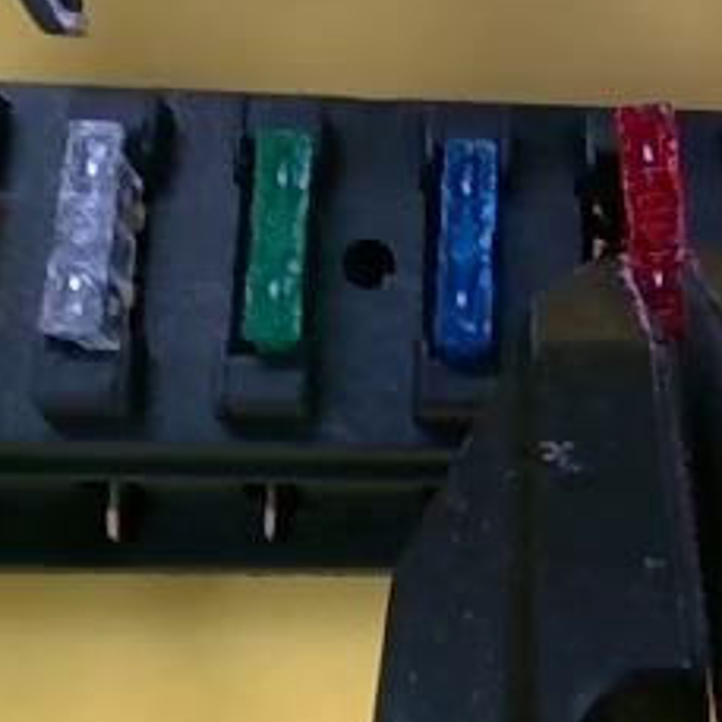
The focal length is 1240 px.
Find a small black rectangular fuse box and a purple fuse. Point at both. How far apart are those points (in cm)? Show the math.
Small black rectangular fuse box: pixel (266, 401), depth: about 11.9 cm
Purple fuse: pixel (468, 212), depth: about 12.6 cm
Offset in the image plane: about 2.6 cm
Depth offset = 12.6 - 11.9 = 0.7 cm
Straight-line distance = sqrt(offset in the image plane^2 + depth offset^2) = sqrt(2.6^2 + 0.7^2) = 2.7 cm
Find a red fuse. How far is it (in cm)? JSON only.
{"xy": [651, 140], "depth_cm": 11.5}
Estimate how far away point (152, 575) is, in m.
0.130
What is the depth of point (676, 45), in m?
0.163
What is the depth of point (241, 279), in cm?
12.5
